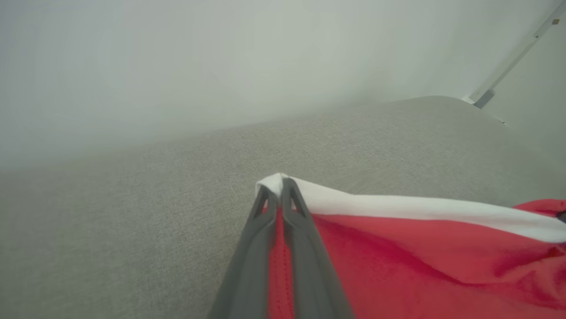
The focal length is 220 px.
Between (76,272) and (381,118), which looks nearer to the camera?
(76,272)

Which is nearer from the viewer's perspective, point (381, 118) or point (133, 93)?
point (133, 93)

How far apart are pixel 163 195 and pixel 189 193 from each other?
2.0cm

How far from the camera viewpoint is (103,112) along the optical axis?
0.305 m

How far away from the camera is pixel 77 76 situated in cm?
26.2

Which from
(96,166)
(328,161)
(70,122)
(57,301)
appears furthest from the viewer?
(70,122)

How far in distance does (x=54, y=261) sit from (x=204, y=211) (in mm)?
97

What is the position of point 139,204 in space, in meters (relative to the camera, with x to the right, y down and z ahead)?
(-0.113, 0.026, 0.167)

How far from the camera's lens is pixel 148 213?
0.536ft

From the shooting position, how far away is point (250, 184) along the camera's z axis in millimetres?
203

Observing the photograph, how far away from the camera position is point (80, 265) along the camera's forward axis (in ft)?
0.427

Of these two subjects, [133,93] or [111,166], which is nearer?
[111,166]

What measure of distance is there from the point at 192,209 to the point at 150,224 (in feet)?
0.102

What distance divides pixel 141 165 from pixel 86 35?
0.620ft

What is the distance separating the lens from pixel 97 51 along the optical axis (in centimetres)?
25.5

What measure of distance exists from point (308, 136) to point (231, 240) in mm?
167

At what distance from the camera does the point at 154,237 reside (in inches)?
6.00

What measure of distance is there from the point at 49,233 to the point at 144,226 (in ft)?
0.199

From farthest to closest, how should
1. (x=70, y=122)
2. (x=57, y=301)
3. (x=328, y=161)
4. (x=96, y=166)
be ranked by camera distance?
1. (x=70, y=122)
2. (x=328, y=161)
3. (x=96, y=166)
4. (x=57, y=301)

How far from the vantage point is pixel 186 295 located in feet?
0.435

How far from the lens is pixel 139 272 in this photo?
135 millimetres

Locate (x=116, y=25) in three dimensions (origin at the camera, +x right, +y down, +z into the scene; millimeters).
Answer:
(-199, -173, 247)

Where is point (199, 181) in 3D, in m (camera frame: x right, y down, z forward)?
(-0.075, 0.011, 0.194)
